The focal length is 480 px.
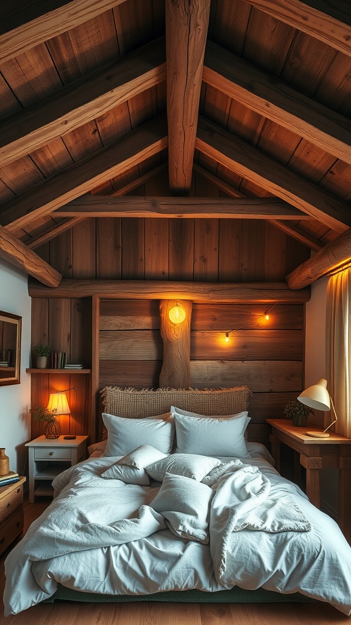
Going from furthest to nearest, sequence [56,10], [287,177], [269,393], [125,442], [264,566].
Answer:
[269,393]
[125,442]
[287,177]
[264,566]
[56,10]

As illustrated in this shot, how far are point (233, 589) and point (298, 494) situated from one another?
2.80 feet

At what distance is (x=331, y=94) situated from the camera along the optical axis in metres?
2.68

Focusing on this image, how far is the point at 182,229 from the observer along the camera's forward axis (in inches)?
193

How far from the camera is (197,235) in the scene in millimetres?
4918

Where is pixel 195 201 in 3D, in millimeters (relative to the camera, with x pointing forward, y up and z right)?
(3775, 879, 157)

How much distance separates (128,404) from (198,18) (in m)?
3.39

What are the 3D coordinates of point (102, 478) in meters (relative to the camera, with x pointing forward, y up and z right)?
(3.52, -1.22, -0.54)

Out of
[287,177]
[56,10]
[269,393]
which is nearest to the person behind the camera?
[56,10]

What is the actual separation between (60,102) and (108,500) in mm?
2426

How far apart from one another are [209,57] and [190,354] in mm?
2844

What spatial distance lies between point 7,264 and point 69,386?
1.44 m

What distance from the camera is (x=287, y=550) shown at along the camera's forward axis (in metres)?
2.57

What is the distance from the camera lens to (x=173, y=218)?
494 cm

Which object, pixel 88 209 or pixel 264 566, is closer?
pixel 264 566

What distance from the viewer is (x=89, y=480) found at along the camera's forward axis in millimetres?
3461

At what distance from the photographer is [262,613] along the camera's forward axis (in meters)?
2.62

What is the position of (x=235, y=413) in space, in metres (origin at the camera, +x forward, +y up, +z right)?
(4.62, -0.97, 0.58)

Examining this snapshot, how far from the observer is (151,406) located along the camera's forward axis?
462 centimetres

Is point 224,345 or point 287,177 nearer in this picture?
point 287,177

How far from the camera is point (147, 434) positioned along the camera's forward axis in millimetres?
4129

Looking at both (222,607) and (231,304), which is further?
(231,304)

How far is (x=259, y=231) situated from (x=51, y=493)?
10.7 feet
